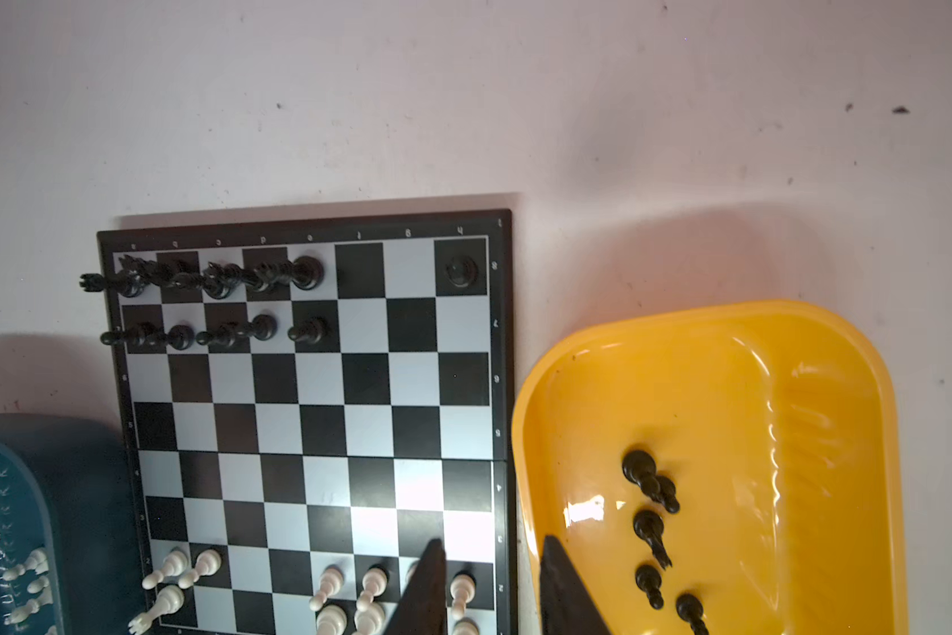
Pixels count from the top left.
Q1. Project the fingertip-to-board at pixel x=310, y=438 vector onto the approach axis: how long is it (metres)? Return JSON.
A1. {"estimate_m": 0.139}

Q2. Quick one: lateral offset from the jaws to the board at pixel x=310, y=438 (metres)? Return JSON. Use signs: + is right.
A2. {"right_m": -0.114}

